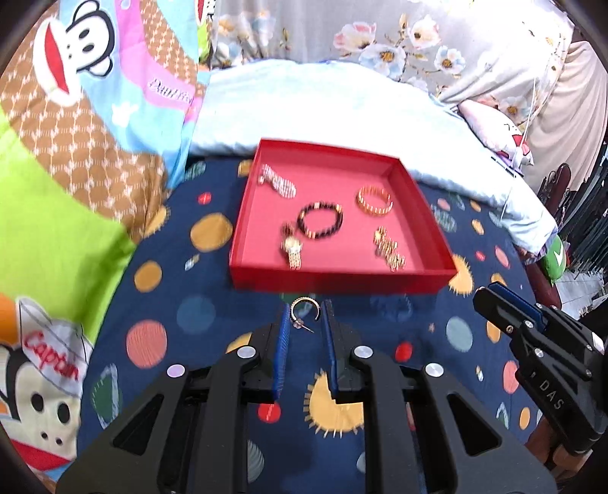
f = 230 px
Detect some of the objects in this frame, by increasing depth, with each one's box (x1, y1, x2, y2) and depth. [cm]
- gold watch: [281, 224, 302, 270]; 25.5 cm
- red tray: [229, 139, 457, 294]; 27.2 cm
- black bead bracelet: [297, 202, 343, 239]; 32.1 cm
- silver rhinestone hair clip: [258, 164, 296, 199]; 32.9 cm
- gold bangle: [356, 185, 393, 216]; 36.1 cm

